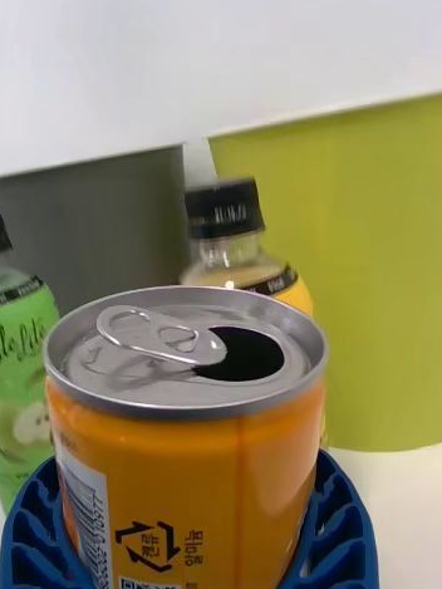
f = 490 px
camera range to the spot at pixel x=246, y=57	459 millimeters
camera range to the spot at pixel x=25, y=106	564 millimeters
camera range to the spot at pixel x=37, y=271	378 millimeters
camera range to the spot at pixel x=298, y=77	449 millimeters
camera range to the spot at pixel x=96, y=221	370 millimeters
